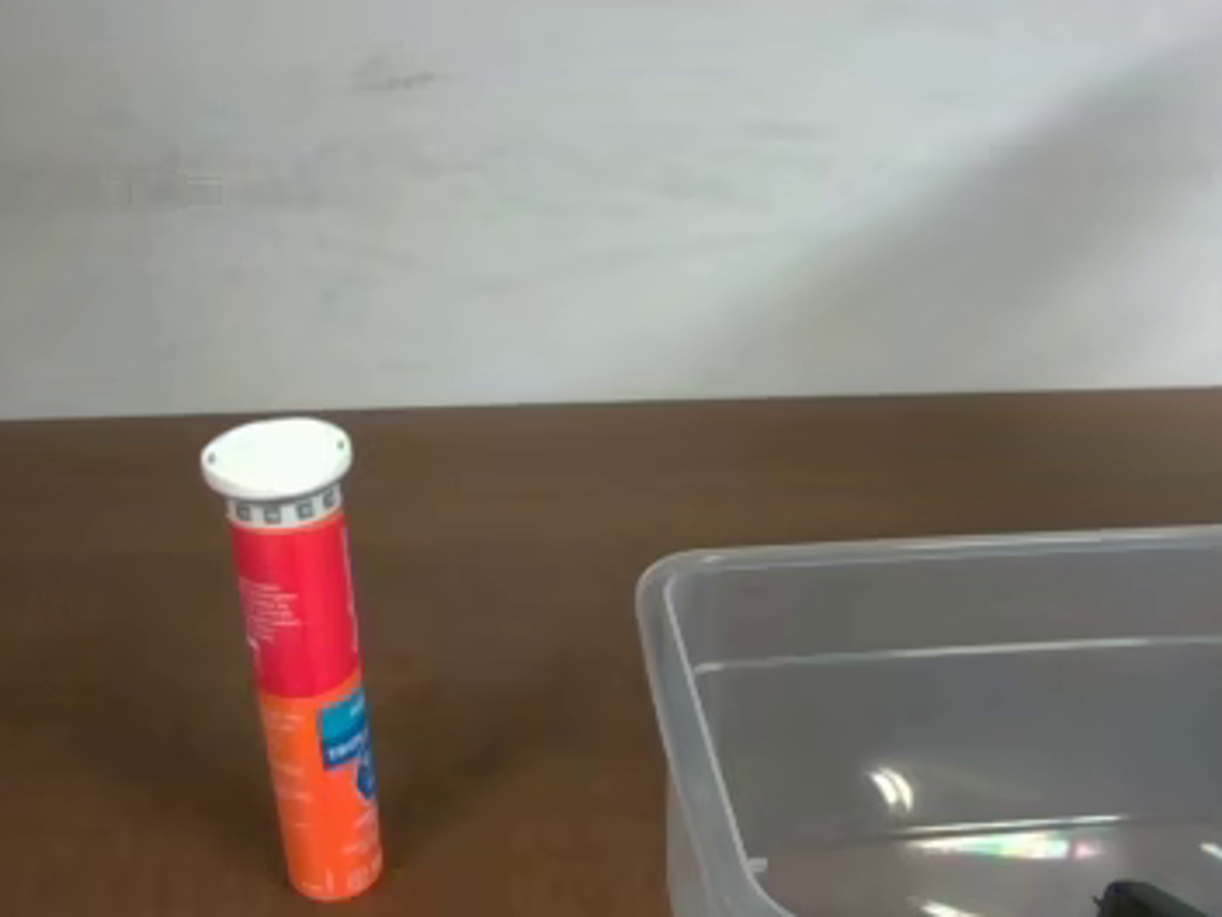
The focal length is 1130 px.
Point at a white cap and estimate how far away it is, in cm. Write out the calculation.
Position in the image: (272, 460)
Opposite edges: (203, 458), (348, 458)
Span in the image = 348 - 203 = 145 px
True span ≈ 3.4 cm
Depth = focal length × true span / span in the image = 1130 × 3.4 / 145 = 26.5 cm
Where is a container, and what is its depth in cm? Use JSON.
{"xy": [987, 724], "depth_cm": 32.3}
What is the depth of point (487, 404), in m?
0.635
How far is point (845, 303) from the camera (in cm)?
61.9
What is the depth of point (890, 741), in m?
0.324
